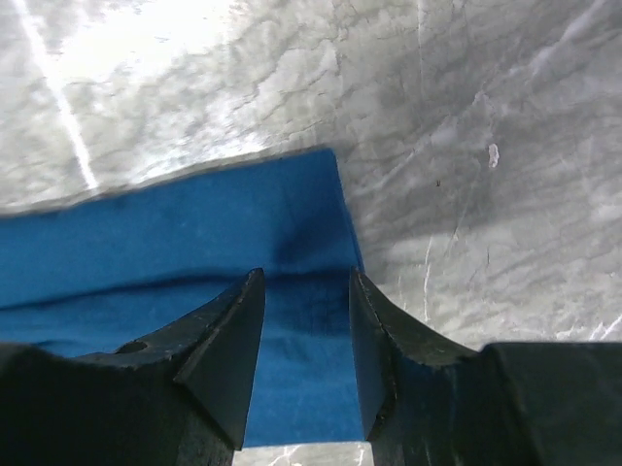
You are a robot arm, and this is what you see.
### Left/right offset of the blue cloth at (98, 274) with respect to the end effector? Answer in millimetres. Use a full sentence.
The left/right displacement of the blue cloth relative to the tool tip is 96 mm to the left.

